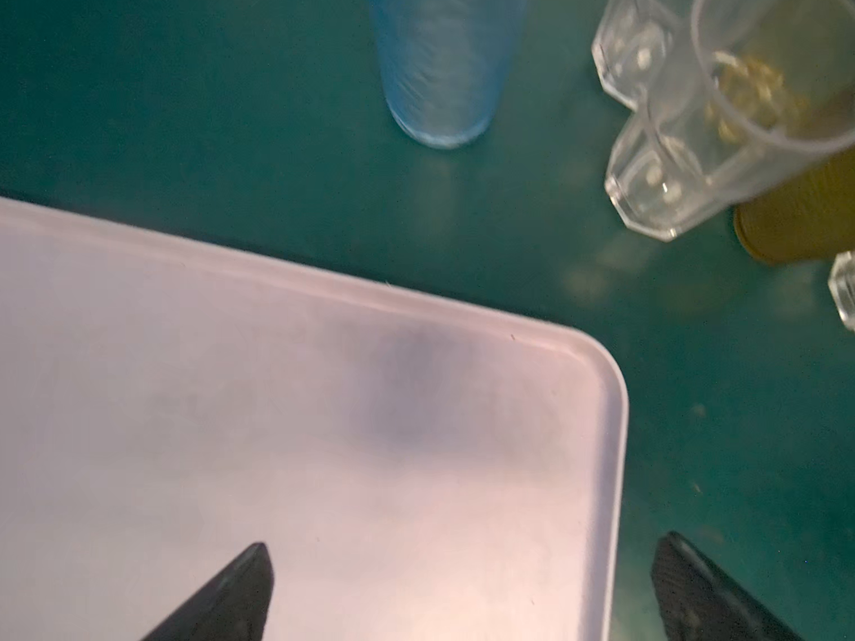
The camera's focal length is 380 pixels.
Operator: If I flick the tray seen at (184, 399) sideways toward whichever left-or-right border of the image is closest, does it go left or right?
A: right
B: left
Robot: B
Operator: If the image were rotated a full 360 degrees, which side would the tray seen at (184, 399) be on, right or left?
A: left
B: right
Robot: A
